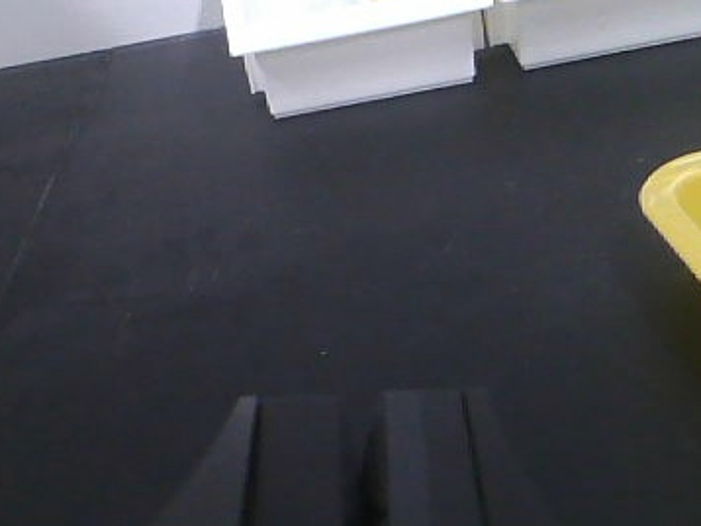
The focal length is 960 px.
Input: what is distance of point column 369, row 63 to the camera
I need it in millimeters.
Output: In this image, the depth of point column 369, row 63 is roughly 578 millimeters.
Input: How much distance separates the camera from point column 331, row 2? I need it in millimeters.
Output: Looking through the camera, point column 331, row 2 is about 693 millimeters away.
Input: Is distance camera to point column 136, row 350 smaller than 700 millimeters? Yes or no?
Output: yes
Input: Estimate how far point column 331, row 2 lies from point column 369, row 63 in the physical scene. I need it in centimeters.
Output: Point column 369, row 63 and point column 331, row 2 sit about 13.6 centimeters from each other.
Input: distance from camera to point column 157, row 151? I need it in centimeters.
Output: The distance between the lens and point column 157, row 151 is 59.5 centimeters.
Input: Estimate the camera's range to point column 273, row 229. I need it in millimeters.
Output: From where the picture was taken, point column 273, row 229 is about 487 millimeters away.
